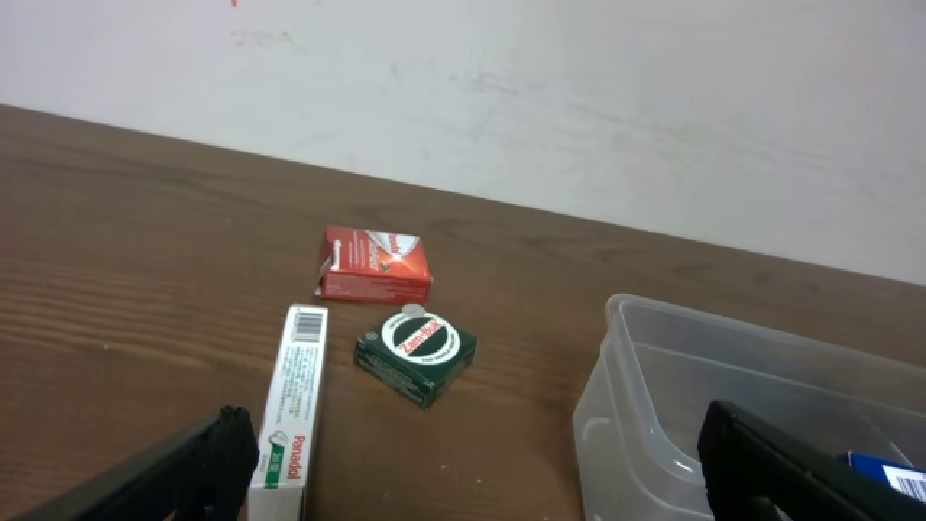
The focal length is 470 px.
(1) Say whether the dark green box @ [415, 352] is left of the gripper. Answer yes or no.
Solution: Yes.
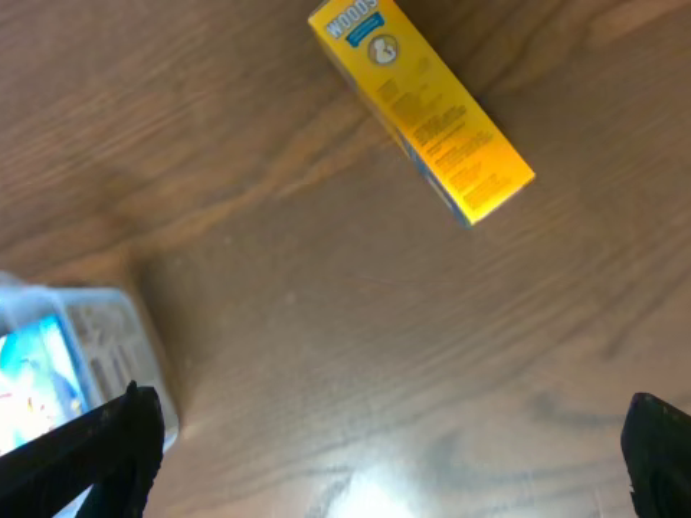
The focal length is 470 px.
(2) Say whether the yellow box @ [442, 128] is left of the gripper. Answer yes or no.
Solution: No.
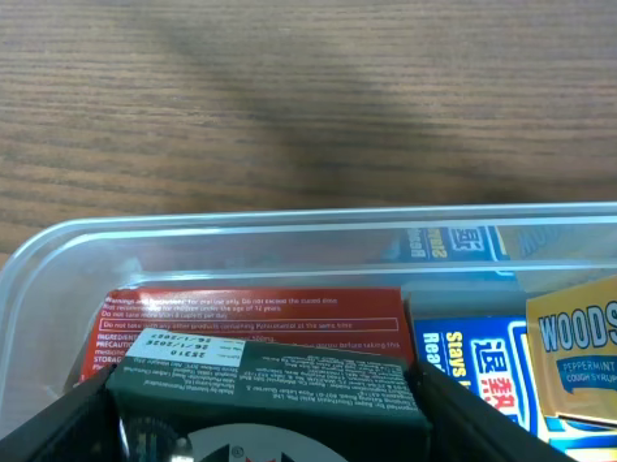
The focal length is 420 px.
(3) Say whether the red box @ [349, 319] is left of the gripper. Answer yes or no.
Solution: No.
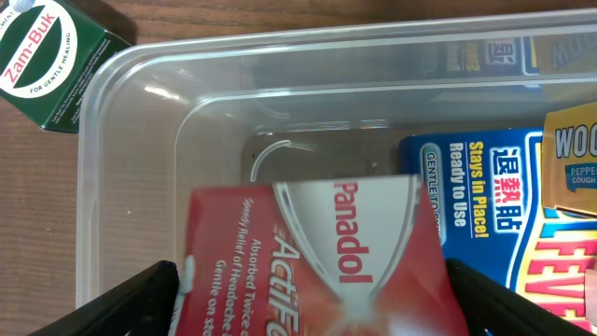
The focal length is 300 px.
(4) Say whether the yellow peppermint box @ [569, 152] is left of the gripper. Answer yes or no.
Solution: No.
